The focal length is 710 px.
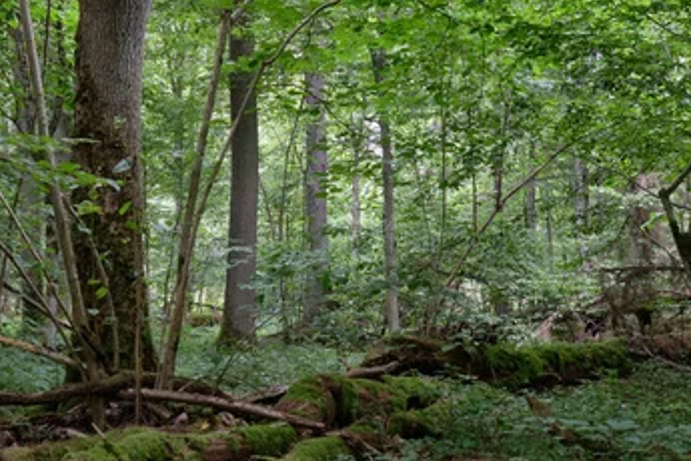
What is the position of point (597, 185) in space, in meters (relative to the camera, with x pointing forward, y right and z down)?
(9.30, 3.33, -0.59)

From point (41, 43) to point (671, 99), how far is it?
7.66 metres

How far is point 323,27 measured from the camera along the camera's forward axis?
7773 mm

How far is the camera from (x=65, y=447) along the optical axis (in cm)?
458

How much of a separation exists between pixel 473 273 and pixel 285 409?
4138 mm

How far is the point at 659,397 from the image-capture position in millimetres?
7808

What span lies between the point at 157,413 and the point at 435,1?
14.4 ft

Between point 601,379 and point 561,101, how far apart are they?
360cm

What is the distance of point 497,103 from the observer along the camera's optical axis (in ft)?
29.6

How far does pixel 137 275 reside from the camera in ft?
17.8

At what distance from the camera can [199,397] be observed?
547cm

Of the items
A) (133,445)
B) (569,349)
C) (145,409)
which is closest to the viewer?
(133,445)

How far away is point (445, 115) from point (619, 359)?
417cm

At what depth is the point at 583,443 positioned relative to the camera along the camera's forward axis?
17.9 ft

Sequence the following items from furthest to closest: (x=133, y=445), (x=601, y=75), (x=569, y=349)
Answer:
1. (x=569, y=349)
2. (x=601, y=75)
3. (x=133, y=445)

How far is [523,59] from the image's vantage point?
24.0 feet

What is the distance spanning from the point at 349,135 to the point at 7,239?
4.07m

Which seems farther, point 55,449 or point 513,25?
point 513,25

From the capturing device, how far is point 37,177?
4.46 meters

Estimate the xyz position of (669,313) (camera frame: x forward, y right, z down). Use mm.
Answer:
(10944, 5080, 1307)

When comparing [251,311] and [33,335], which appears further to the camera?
[251,311]

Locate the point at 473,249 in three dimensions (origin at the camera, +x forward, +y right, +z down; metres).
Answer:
(9.37, 1.70, 0.26)

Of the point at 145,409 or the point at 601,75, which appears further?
the point at 601,75
